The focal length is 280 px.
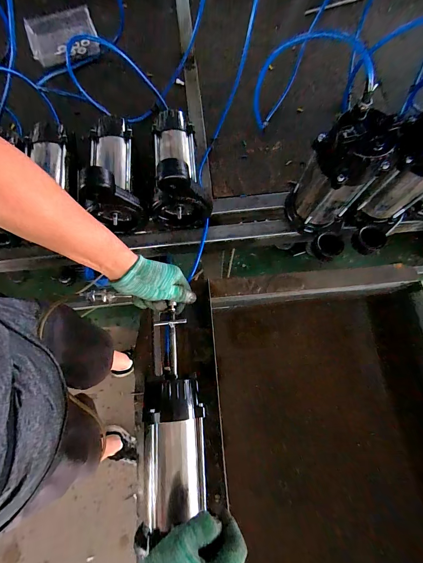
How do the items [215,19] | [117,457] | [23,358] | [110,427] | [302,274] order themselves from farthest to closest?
1. [110,427]
2. [117,457]
3. [215,19]
4. [302,274]
5. [23,358]

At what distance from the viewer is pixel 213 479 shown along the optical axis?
1.497 ft

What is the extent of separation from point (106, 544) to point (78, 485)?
0.779 feet

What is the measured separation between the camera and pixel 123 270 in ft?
1.37

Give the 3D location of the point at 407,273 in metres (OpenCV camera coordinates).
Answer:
(0.395, -0.016, 0.555)

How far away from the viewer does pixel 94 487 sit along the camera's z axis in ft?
3.68

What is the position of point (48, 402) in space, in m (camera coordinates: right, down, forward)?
(-0.222, 0.165, 0.375)

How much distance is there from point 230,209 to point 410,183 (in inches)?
12.86

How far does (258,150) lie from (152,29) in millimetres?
529

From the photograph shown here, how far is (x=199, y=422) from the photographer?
415 millimetres

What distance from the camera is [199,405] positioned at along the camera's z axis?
1.394 ft

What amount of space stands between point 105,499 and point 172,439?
1023 mm

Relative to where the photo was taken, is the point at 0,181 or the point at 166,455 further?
the point at 166,455

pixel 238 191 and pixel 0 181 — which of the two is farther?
pixel 238 191

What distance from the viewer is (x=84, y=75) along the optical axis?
0.77 meters

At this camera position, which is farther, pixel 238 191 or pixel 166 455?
pixel 238 191

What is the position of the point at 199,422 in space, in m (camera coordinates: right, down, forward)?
(-0.019, 0.213, 0.415)

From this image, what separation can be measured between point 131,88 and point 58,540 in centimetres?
167.2

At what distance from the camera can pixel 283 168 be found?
2.069ft

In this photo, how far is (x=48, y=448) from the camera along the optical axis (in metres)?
0.37

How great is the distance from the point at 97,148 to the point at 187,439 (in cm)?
57.7

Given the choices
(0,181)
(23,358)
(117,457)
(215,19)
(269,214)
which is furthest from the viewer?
(117,457)

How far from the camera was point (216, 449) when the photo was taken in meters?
0.48
